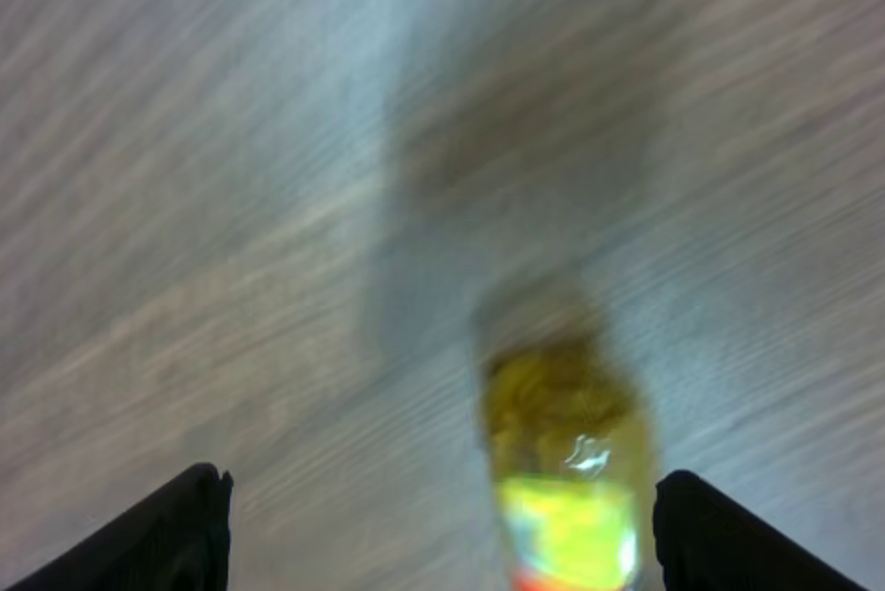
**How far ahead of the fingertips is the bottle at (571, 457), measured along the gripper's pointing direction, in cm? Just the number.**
8.5

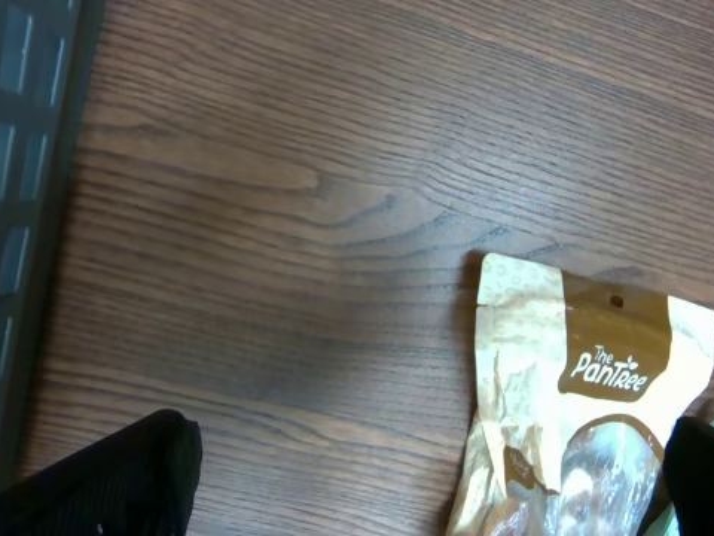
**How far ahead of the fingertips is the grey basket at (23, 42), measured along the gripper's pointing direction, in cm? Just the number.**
10.3

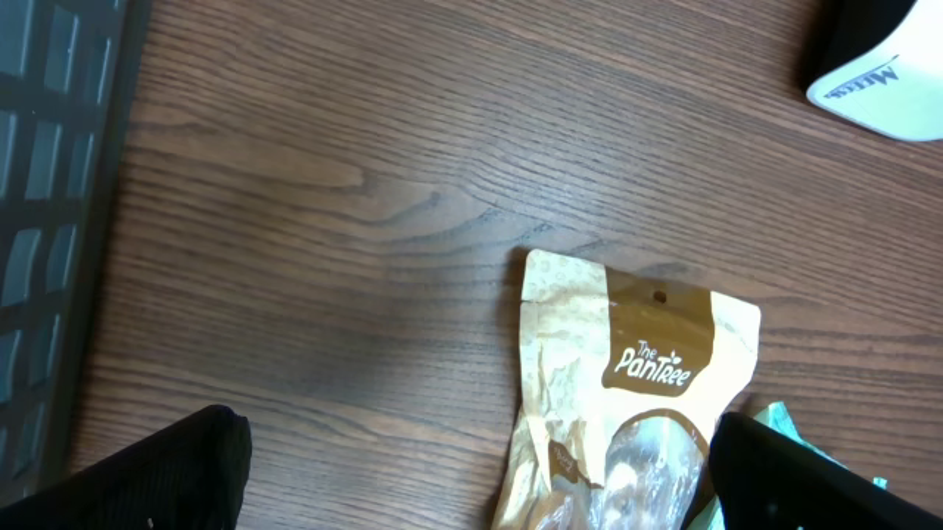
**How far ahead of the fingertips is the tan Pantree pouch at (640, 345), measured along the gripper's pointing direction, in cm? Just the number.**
12.3

